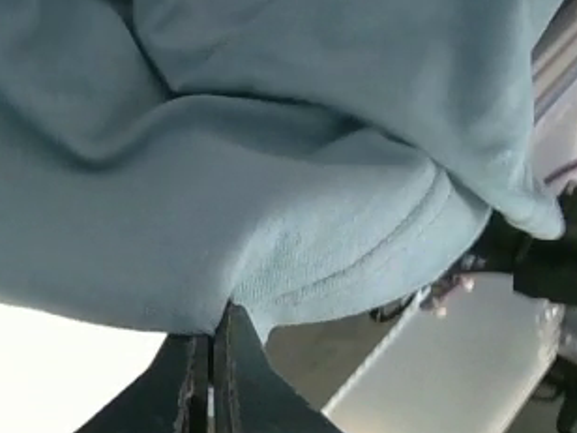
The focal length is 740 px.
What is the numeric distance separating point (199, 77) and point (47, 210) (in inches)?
2.51

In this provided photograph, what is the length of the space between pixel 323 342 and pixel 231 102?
296 mm

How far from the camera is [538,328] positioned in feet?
3.080

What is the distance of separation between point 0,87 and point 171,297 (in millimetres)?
97

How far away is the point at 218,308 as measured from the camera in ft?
0.458

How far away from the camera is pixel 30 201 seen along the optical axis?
185mm

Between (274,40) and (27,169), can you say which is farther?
(274,40)

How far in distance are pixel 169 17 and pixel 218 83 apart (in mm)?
34

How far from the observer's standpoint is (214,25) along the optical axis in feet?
0.751

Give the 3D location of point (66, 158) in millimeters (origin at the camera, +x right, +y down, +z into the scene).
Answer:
(-62, -16, 200)

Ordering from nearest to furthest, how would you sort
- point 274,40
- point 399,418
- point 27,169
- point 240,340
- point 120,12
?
point 240,340, point 27,169, point 274,40, point 120,12, point 399,418

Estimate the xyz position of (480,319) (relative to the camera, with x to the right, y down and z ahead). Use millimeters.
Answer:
(186, 101, 735)

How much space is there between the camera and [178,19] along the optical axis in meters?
0.232

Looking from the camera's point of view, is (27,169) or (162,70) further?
(162,70)

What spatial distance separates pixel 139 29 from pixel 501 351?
27.67 inches

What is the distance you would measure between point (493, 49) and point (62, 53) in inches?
4.86

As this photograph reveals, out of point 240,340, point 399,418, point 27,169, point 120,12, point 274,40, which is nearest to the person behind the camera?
point 240,340

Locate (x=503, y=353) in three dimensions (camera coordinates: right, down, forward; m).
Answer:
(0.240, 0.154, 0.849)

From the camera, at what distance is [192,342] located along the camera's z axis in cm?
11.9

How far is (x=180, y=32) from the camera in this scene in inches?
8.98

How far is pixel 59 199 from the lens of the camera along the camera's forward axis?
0.608 ft

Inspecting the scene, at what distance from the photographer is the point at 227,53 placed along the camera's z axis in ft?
0.715

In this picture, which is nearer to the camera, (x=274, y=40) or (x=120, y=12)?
(x=274, y=40)
